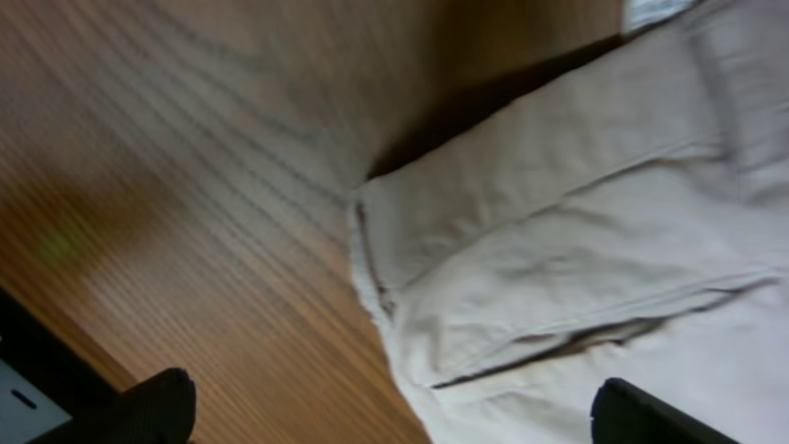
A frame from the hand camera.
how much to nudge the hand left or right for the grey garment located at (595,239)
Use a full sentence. The left-right offset of the grey garment located at (595,239) with respect to the end effector is 0.078 metres right.
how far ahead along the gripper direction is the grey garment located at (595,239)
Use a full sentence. The remaining forward travel before the fingers are even with the grey garment located at (595,239) is 0.081 metres.
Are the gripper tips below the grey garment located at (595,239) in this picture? Yes.
